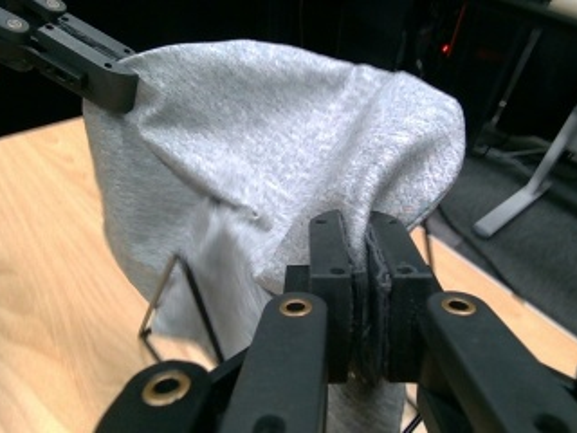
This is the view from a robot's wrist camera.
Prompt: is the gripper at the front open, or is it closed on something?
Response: it's closed, pinching some grey fabric.

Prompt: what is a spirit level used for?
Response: it's used to check whether a surface is perfectly level or upright.

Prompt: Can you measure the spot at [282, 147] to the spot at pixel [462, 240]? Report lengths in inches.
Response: 51 in.

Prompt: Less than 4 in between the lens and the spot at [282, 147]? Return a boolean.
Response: False

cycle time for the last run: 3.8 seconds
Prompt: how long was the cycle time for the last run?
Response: the last run had a cycle time of 3.8 seconds.

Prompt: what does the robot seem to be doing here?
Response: handling a grey cloth

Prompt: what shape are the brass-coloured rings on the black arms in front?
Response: round

